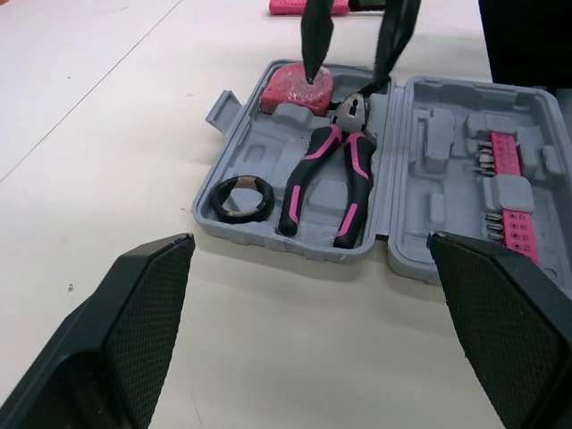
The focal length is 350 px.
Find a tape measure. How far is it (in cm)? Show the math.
Pixel: (295, 87)
Edge pixels: (265, 87), (332, 90)
Apparent size = sqrt((332 - 265)**2 + (90 - 87)**2) = 67 px
True size ~ 5.9 cm
Distance from the camera = focal length * true size / apparent size = 350 * 5.9 / 67 = 30.8 cm
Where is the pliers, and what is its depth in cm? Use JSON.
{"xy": [357, 182], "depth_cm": 24.1}
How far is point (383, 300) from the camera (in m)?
0.205
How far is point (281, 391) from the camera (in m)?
0.182
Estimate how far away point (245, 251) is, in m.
0.235
